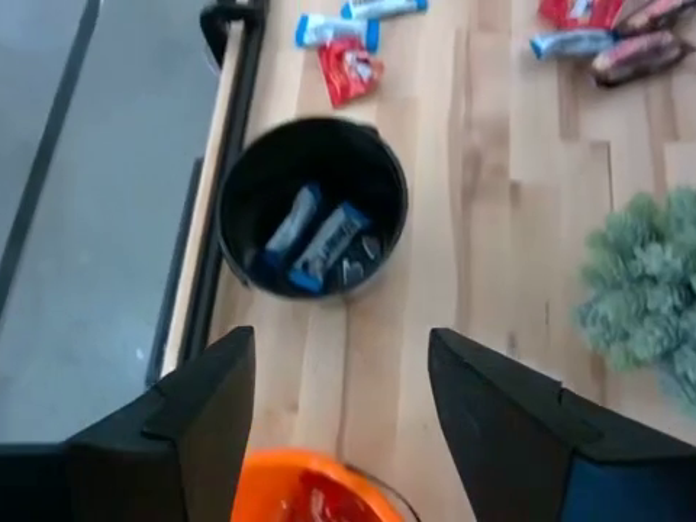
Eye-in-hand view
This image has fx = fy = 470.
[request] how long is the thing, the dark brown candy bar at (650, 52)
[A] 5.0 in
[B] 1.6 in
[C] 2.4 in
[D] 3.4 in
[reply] [D]
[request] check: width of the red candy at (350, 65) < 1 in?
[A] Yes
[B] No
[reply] [B]
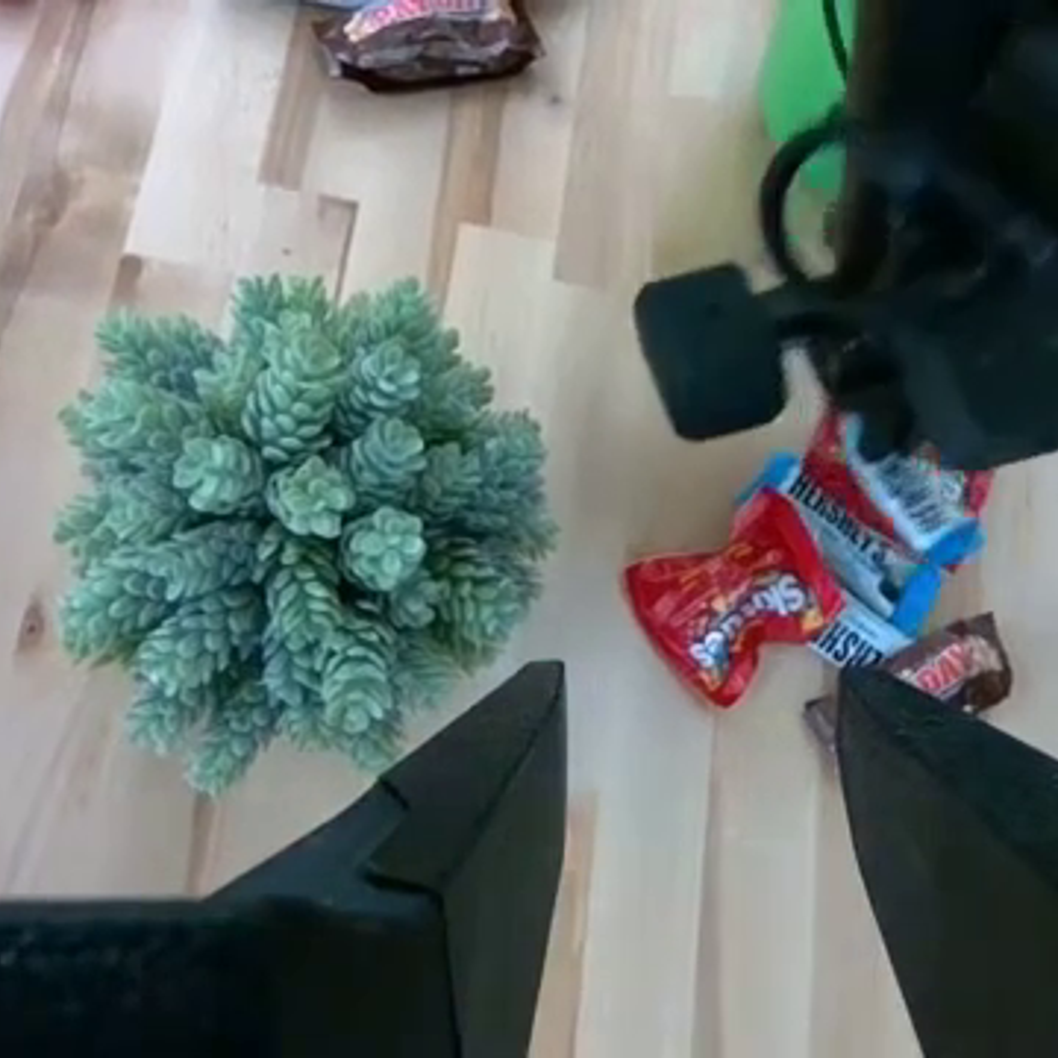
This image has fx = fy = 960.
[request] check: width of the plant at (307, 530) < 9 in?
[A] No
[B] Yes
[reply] [B]
